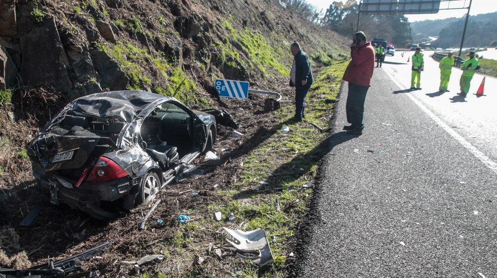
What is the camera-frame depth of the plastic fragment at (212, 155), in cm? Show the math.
Opposite edges: (204, 157), (219, 158)
Actual size across the line of sight ≈ 31.3 cm
Size in the image = √((219 − 204)² + (158 − 157)²) = 15 px
Focal length ≈ 310 px
Distance from the camera = focal length × actual size / size in the image = 310 × 31.3 / 15 = 646.9 cm
